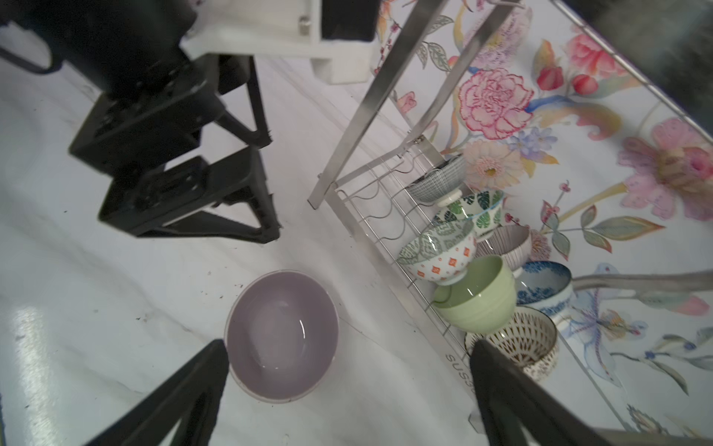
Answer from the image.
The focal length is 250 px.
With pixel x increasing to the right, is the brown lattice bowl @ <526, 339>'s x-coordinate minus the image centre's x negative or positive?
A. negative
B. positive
B

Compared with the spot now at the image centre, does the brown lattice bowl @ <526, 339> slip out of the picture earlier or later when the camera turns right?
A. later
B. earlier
A

